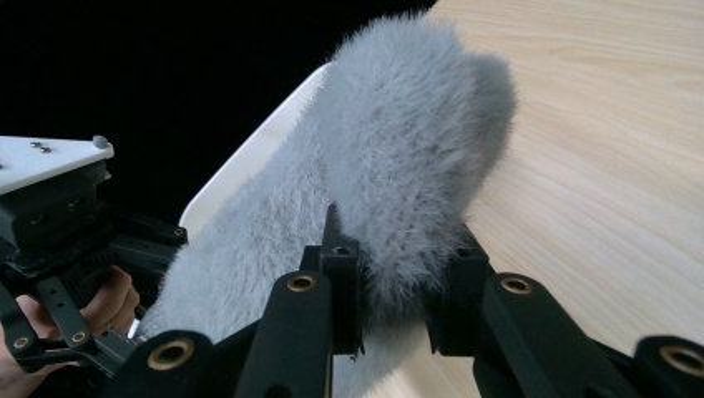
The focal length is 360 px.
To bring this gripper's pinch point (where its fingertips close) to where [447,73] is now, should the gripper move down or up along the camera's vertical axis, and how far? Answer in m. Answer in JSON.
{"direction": "up", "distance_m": 0.038}

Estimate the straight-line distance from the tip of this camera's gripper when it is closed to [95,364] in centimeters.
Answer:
16.4

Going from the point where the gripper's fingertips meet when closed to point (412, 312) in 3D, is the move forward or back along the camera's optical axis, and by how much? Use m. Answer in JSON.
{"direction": "back", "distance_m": 0.028}

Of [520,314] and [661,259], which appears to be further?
[661,259]

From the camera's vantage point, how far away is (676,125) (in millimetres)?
277

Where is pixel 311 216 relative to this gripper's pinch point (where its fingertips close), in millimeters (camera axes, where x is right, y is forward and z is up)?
(-22, 3, 3)

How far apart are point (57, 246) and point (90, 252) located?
0.056ft

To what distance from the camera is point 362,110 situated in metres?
0.090

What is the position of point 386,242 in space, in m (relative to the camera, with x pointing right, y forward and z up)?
(0.008, 0.083, -0.010)

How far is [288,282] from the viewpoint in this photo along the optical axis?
0.072 meters

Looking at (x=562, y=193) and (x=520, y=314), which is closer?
(x=520, y=314)

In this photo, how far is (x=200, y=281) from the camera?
0.440 feet

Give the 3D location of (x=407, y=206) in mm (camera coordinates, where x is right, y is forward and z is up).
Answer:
(13, 82, -1)

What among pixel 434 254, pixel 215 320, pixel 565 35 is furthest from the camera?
pixel 565 35

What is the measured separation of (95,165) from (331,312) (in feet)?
0.711

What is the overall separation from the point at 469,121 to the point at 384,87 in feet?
0.072

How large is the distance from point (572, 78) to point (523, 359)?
14.65 inches

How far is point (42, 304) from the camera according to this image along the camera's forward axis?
0.198 meters

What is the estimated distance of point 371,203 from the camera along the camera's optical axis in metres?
0.086

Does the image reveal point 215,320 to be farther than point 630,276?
No

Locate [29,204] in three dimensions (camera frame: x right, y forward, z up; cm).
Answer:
(-16.8, 18.7, -0.2)

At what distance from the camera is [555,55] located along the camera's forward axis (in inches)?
14.36

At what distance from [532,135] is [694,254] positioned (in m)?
0.152

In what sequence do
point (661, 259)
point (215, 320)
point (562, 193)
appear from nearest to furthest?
point (215, 320) < point (661, 259) < point (562, 193)

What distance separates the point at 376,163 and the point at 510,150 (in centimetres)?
30.0

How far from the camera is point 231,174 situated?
43.6 cm

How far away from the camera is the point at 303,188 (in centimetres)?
12.2
